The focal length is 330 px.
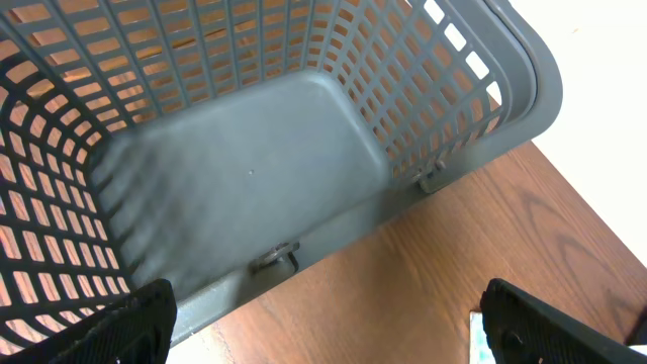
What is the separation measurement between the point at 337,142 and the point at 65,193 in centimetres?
33.0

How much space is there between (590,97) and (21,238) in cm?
68.9

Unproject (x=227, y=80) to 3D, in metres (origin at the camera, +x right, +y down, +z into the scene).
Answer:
(-0.133, -0.138, 0.441)

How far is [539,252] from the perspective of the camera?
0.52m

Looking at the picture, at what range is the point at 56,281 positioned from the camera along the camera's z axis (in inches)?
10.08

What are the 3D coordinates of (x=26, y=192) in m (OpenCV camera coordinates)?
(-0.248, 0.008, 0.270)

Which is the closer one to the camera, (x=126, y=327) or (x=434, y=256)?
(x=126, y=327)

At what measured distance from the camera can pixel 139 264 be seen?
0.39 m

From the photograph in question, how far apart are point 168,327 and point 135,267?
344 mm

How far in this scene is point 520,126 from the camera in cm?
22.2

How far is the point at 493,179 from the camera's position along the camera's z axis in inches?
21.57

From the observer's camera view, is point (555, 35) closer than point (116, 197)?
No

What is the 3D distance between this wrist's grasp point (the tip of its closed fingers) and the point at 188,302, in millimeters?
88

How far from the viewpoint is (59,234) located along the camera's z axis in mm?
290

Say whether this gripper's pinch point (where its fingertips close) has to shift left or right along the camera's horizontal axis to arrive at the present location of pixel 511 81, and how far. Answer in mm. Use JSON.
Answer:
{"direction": "right", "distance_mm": 149}

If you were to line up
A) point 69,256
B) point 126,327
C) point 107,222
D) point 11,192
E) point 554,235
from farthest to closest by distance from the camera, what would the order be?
point 554,235
point 107,222
point 69,256
point 11,192
point 126,327

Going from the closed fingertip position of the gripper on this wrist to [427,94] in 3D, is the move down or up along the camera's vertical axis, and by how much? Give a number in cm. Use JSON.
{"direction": "up", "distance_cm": 12.9}

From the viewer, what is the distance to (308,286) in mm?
434

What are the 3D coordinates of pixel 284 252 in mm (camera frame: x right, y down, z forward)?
(-21, 35, 167)

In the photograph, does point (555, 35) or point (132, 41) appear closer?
point (132, 41)

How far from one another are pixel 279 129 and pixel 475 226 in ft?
1.10

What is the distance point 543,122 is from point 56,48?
393 millimetres

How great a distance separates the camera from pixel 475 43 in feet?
0.92

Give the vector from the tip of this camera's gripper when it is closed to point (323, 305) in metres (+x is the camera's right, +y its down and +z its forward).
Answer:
(-0.003, 0.127, 0.333)

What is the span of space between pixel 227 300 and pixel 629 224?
664 mm

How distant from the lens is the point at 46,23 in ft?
0.84

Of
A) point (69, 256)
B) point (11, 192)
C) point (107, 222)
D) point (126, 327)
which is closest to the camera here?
point (126, 327)
